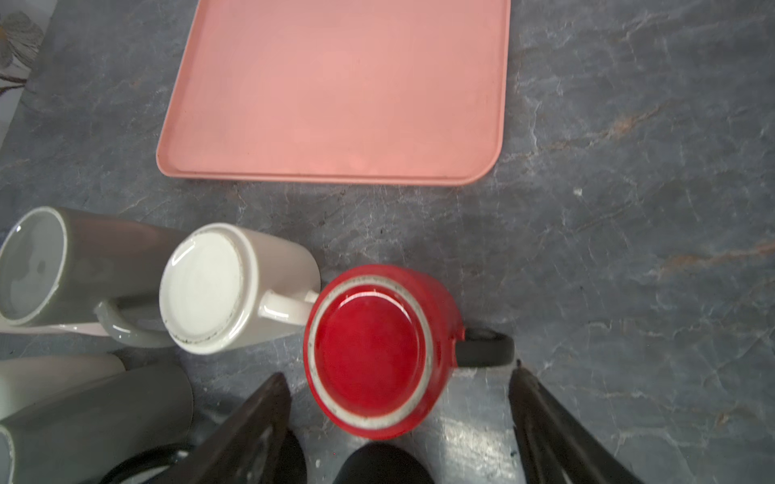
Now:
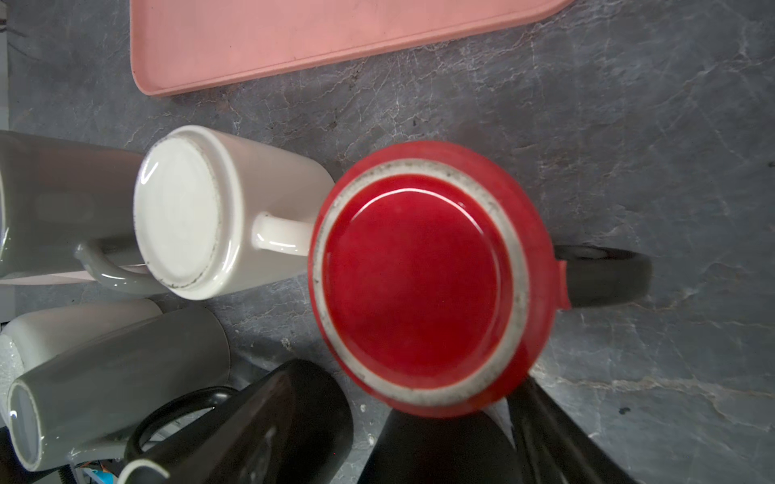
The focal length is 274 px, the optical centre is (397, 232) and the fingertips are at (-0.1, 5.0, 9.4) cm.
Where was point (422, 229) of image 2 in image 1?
[380, 316]
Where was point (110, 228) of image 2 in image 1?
[129, 289]
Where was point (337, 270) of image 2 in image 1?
[324, 339]
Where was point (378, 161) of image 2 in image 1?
[358, 273]
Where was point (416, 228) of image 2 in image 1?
[376, 315]
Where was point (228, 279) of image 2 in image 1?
[233, 339]
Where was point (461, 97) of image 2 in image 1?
[413, 220]
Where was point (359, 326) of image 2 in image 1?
[335, 376]
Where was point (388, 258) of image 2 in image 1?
[357, 333]
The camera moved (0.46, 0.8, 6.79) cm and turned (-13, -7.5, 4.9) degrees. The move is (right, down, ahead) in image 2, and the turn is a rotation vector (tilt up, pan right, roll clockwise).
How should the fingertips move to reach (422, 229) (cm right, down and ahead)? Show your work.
Same point in image 1: (380, 316)
Lens distortion: small, but non-square pixels can throw off triangulation
Depth by eye ≈ 8.1 cm
Right of the camera = (x - centre x) * depth / focal length = (422 - 397) * 8.1 / 274 = 0.7 cm
Down from the camera = (y - centre y) * depth / focal length = (229 - 232) * 8.1 / 274 = -0.1 cm
From the fingertips = (right, down, depth) - fingertips = (0.7, -0.1, 8.1) - (-0.1, 5.0, 9.4) = (0.8, -5.1, -1.3) cm
Would closing now pinch that exact spot? no
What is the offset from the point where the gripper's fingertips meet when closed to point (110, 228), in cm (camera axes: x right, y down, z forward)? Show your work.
Same point in image 1: (129, 289)
Lens distortion: small
Corrected for the turn = (129, 289) rotated by (13, 7.5, -4.9) degrees = (200, 242)
Disparity in x = 200 - 110 = 90 px
Pixels from centre = 200 - 397 = -197 px
Depth = (focal length * move right - pixels from centre * move ahead) / disparity = (274 * 0.46 - (-197) * 6.79) / 90 = (126.04 - (-1337.63)) / 90 = 1463.67 / 90 = 16.3 cm
Right of the camera = (x - centre x) * depth / focal length = (110 - 397) * 16.3 / 274 = -17.1 cm
Down from the camera = (y - centre y) * depth / focal length = (228 - 232) * 16.3 / 274 = -0.2 cm
From the fingertips = (right, down, depth) - fingertips = (-17.1, -0.2, 16.3) - (-0.1, 5.0, 9.4) = (-17.0, -5.2, 6.9) cm
Would closing now pinch that exact spot? no
